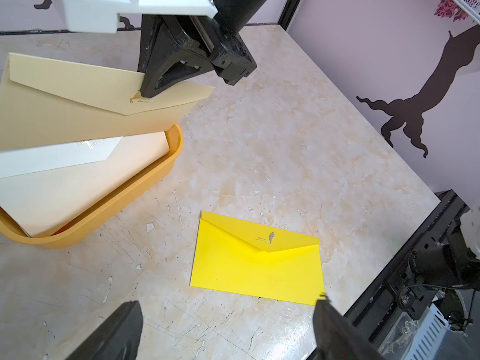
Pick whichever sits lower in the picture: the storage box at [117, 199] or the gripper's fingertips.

The gripper's fingertips

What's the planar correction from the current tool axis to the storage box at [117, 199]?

Left 5.1 inches, down 2.0 inches

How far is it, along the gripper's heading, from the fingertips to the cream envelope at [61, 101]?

Roughly 5.0 inches

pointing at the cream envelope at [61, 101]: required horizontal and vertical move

Left 5.0 inches, up 2.5 inches

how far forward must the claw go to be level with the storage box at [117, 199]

Roughly 7.1 inches

